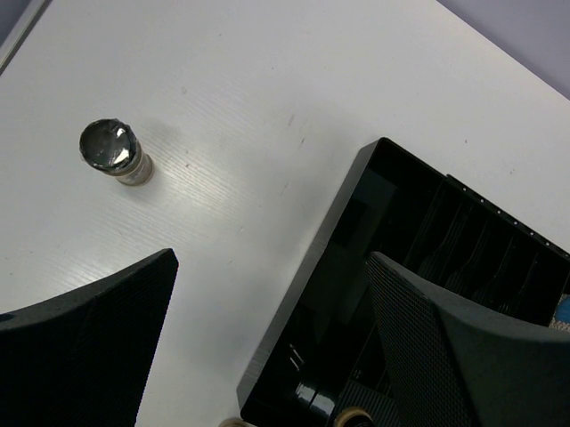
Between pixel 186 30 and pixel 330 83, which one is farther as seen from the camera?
pixel 330 83

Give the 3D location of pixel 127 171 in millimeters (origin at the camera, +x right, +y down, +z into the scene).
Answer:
(-126, -36, 282)

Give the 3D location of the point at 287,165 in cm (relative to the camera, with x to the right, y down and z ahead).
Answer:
(0.4, -5.8, 39.7)

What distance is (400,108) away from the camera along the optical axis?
0.43 metres

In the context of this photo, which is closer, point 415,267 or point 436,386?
point 436,386

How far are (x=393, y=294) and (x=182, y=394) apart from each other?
0.33 m

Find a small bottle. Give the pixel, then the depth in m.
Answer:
[117, 153], 0.262 m

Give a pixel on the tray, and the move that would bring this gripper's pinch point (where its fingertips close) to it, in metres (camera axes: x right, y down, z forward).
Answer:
[418, 259], offset (0.168, 0.035, 0.270)

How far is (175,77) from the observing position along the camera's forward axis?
37.2cm

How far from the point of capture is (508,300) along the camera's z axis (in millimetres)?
446

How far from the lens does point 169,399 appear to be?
36.3 centimetres

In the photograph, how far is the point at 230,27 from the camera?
0.39 m

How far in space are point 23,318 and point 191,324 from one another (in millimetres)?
311

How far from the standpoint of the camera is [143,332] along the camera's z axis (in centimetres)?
11.8

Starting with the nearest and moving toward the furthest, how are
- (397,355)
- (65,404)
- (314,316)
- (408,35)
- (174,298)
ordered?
1. (65,404)
2. (397,355)
3. (174,298)
4. (314,316)
5. (408,35)

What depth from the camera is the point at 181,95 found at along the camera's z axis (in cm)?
37.3

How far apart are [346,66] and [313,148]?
110 millimetres

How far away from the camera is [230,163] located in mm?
383

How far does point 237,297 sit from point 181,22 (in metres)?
0.31
